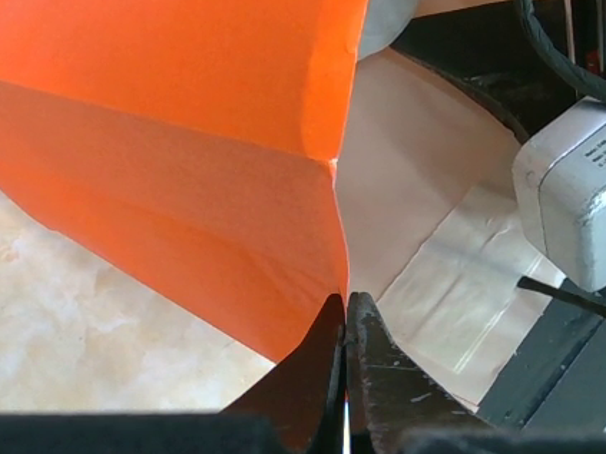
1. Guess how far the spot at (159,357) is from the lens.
I'd say 346 mm.
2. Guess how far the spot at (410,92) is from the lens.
I'd say 280 mm.
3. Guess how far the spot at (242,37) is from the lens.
I'd say 124 mm.
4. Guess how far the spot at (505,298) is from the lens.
I'd say 199 mm.
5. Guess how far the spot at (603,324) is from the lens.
I'd say 458 mm.
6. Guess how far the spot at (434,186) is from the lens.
I'd say 242 mm.
